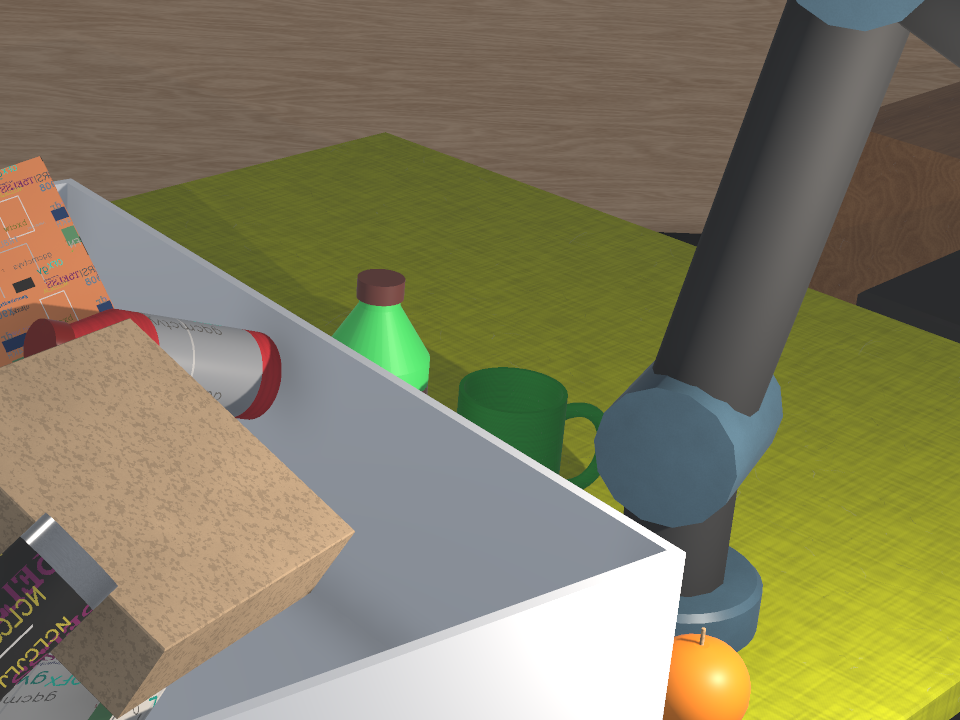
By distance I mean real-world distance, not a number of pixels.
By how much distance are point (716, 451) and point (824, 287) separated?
2083 millimetres

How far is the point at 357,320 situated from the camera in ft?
4.247

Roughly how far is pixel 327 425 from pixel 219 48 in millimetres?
2825

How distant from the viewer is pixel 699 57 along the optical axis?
13.313 feet

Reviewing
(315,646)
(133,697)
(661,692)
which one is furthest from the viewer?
(315,646)

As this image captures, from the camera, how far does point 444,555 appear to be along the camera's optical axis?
3.788 feet

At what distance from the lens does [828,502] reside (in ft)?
4.735

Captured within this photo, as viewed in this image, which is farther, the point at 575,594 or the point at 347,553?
the point at 347,553

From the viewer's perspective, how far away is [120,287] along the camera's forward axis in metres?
1.382

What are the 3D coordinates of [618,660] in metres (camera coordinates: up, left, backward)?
(-0.146, -0.067, -1.005)

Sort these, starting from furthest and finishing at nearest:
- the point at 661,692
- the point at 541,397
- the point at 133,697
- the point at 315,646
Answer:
the point at 541,397 → the point at 315,646 → the point at 661,692 → the point at 133,697

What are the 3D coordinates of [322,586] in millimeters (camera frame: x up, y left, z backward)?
(-138, 96, -1261)

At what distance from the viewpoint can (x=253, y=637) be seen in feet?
3.992

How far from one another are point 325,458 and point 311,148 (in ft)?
9.404

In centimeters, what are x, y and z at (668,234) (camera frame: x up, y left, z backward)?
(25.4, -38.1, -419.3)

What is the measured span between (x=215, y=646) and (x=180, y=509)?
0.068m

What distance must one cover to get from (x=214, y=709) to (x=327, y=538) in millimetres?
159

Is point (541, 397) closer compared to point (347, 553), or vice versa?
point (347, 553)

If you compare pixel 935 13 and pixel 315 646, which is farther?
pixel 315 646

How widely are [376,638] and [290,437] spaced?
0.132m

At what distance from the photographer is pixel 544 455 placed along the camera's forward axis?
1330 millimetres

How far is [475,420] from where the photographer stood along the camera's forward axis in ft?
4.334

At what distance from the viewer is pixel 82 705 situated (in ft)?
3.171
